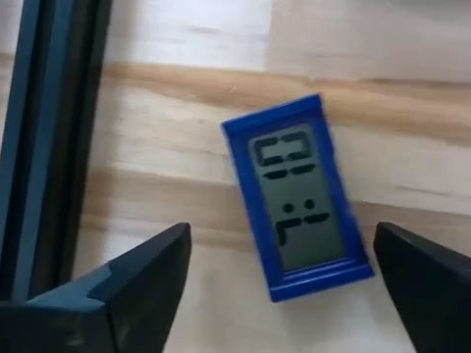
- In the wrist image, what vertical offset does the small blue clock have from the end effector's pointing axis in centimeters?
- Up 1.0 cm
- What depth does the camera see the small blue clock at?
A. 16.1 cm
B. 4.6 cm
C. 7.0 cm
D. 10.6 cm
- D
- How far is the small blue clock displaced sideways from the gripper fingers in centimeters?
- Right 0.4 cm
